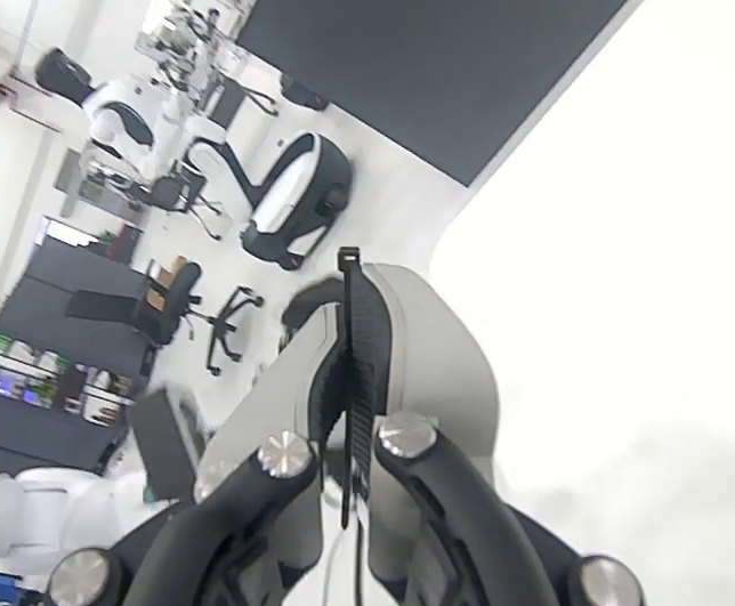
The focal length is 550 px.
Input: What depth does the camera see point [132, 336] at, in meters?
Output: Around 3.694 m
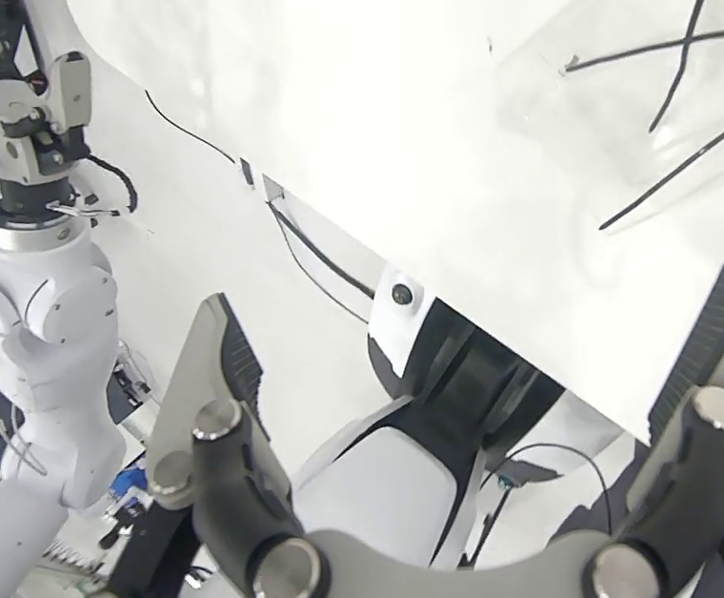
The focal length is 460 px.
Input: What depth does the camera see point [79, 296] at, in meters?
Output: Around 0.447 m
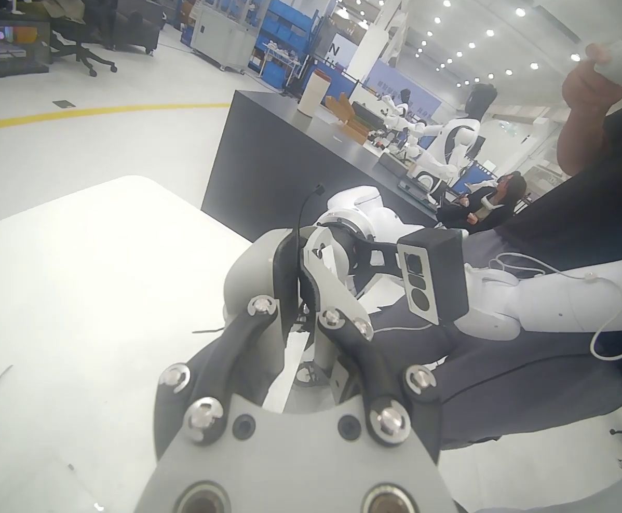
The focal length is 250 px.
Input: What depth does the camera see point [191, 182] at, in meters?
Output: Around 1.803 m
